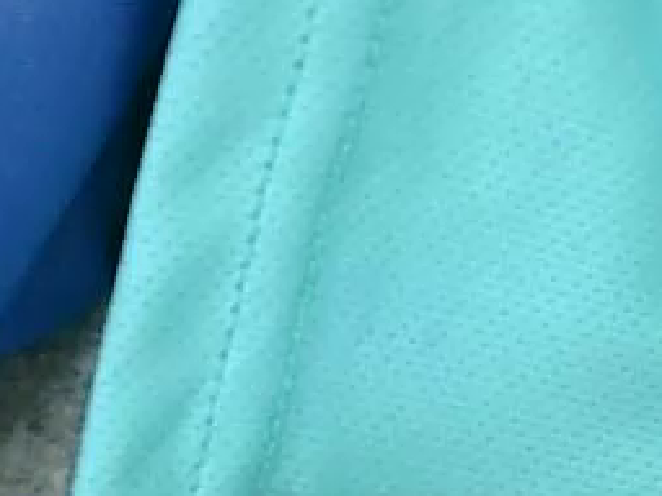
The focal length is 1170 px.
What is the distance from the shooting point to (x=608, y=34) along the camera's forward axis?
121mm

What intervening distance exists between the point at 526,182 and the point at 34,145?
49 millimetres

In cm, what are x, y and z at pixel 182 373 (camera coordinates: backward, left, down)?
(-11.5, 1.5, 1.2)

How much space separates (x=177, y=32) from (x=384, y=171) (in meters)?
0.02

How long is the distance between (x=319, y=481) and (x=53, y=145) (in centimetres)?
4.4

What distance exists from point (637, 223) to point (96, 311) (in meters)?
0.06

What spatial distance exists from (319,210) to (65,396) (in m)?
0.03

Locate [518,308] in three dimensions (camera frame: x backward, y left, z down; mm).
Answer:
(-120, -19, 6)

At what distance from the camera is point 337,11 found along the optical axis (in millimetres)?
114

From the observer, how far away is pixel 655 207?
121mm

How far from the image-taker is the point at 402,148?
0.12m

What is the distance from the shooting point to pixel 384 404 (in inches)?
4.75

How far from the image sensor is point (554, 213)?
0.397 feet

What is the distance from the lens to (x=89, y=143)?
0.353 feet

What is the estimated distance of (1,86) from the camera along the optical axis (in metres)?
0.10

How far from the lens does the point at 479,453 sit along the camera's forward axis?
120 mm

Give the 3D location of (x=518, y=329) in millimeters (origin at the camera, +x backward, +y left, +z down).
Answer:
(-120, -19, 8)
